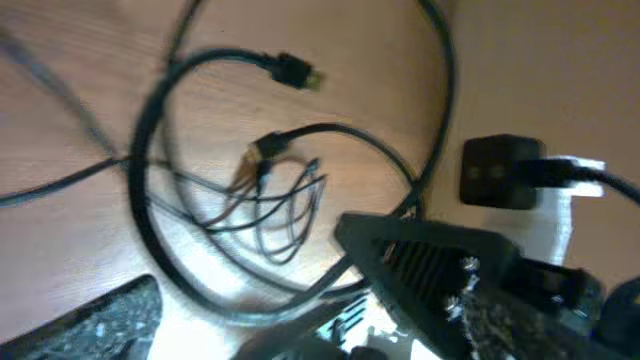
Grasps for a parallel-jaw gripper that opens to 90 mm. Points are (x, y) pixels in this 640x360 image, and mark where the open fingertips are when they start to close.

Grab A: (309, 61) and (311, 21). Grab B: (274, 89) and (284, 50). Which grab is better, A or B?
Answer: B

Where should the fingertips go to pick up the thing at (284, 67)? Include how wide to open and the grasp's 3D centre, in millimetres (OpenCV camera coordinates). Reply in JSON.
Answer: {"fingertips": [[274, 88], [284, 50]], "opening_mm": 46, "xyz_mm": [-47, -126, 367]}

